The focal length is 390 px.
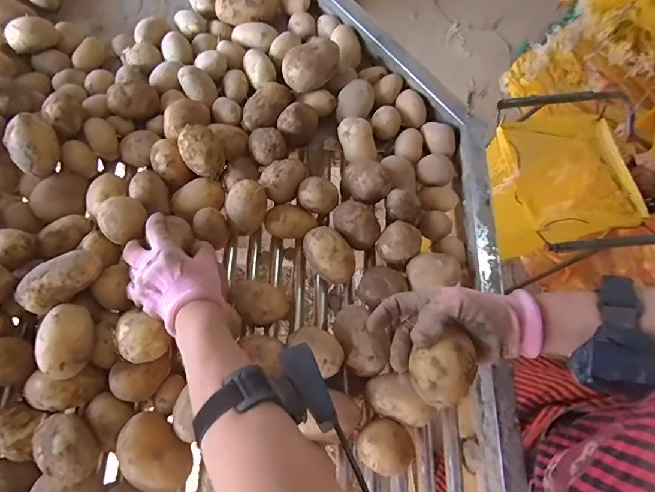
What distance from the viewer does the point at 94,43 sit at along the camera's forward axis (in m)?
0.565

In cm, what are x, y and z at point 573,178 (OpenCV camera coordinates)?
(77.7, -21.5, 130.3)

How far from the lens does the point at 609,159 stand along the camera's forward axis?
677 mm

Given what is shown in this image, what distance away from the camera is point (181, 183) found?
0.497 m

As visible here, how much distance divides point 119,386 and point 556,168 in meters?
1.378

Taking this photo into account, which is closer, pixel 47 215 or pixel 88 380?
pixel 88 380

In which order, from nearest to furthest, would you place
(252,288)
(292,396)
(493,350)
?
(292,396), (493,350), (252,288)

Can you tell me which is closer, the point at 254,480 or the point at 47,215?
the point at 254,480

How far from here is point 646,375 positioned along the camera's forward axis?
309 millimetres

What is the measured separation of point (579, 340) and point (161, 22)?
68.0 cm

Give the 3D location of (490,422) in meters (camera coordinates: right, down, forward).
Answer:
(0.172, 0.188, 0.429)

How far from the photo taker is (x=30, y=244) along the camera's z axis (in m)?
0.426

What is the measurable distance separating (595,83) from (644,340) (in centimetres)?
139.4

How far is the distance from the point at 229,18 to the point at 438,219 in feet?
1.437

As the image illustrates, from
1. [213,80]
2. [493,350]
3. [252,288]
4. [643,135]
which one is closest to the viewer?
[493,350]

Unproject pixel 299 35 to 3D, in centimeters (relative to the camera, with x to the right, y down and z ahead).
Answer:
(-4.5, -32.4, 59.6)

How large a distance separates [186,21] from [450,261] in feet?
1.729

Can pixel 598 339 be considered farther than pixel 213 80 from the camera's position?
No

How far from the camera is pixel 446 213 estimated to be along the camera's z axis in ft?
1.746

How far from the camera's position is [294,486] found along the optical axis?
23.7 centimetres

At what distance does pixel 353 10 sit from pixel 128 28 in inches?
14.87

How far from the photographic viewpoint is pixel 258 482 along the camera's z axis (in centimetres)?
23.7

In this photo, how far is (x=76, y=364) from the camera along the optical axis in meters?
0.382
